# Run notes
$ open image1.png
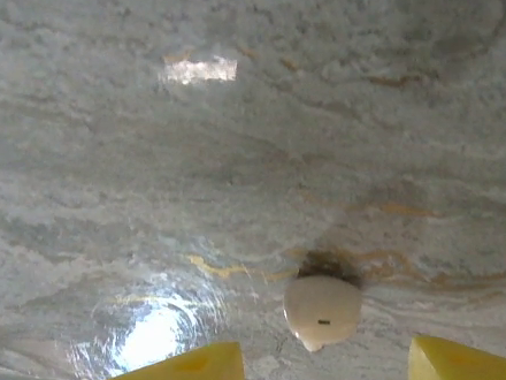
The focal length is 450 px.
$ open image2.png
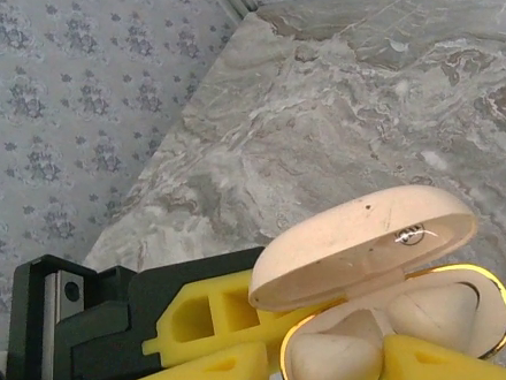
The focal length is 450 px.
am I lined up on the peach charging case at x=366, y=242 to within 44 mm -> yes
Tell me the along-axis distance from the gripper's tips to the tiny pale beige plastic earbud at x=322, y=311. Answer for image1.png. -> 10 mm
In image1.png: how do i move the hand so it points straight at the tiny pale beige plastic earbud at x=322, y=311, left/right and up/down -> 1 mm left; 5 mm up
